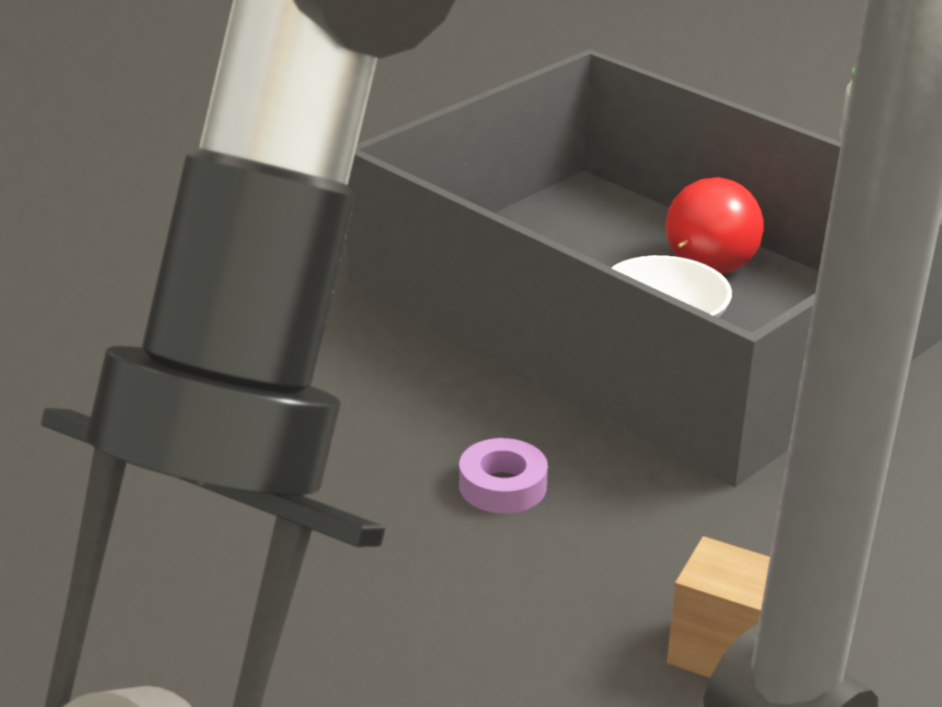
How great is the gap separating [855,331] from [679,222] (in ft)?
2.273

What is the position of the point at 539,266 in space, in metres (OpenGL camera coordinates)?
(0.050, 0.063, -1.199)

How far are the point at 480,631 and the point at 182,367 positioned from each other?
58.5cm

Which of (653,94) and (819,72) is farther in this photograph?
(819,72)

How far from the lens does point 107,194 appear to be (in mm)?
1496

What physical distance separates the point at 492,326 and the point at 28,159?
1.793 feet

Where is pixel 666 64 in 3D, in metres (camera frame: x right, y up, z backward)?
(0.211, 0.311, -1.770)

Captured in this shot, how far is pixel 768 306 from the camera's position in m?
1.345

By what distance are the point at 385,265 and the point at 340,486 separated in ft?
0.831

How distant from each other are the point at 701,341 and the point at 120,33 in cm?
95.6

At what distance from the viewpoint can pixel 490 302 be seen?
4.113ft

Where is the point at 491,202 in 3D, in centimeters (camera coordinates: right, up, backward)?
(1.8, 13.5, -146.3)

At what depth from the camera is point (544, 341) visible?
122.8cm

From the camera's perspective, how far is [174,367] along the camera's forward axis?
465 mm

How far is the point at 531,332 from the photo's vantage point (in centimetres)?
123.4

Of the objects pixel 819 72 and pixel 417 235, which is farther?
pixel 819 72

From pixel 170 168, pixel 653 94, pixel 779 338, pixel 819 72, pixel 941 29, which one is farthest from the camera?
pixel 819 72

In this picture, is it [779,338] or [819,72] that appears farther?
[819,72]

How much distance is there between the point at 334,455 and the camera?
45.96 inches

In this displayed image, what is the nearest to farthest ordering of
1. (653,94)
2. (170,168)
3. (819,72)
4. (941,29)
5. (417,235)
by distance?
(941,29), (417,235), (653,94), (170,168), (819,72)

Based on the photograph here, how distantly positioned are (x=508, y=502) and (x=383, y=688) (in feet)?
0.606

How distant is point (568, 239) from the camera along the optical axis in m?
1.433

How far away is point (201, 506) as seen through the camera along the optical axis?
1.115 meters
